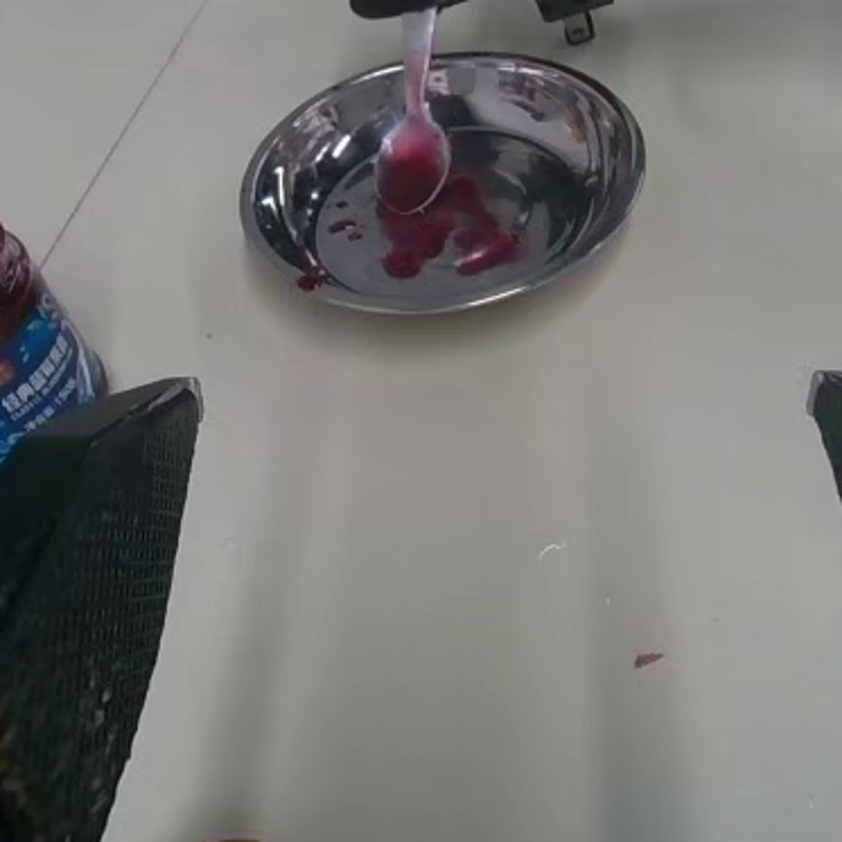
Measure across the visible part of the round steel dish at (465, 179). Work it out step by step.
Real span ~ 13.6 cm
Opposite edges: (242, 220), (642, 147)
Apparent span = sqrt((642 - 242)**2 + (220 - 147)**2) = 407 px
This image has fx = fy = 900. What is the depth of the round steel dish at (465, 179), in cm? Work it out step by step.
Depth = focal length * real span / apparent span = 900 * 13.6 / 407 = 30.1 cm
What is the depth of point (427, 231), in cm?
31.4
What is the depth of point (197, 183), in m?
0.361
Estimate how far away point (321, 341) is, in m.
0.293
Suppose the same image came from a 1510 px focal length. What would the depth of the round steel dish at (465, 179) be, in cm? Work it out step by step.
Depth = focal length * real span / apparent span = 1510 * 13.6 / 407 = 50.5 cm
